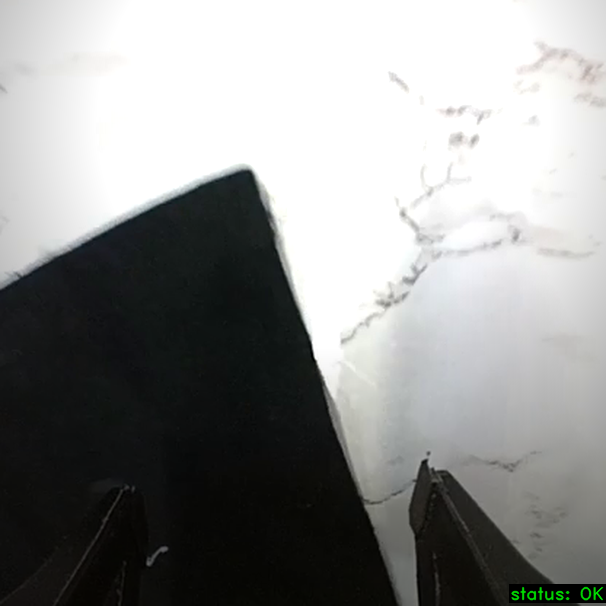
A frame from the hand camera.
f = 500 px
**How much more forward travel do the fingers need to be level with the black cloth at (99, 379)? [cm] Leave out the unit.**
3.3

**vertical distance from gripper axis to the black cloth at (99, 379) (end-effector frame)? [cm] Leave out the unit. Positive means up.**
+0.8

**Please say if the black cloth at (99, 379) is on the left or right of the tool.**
left

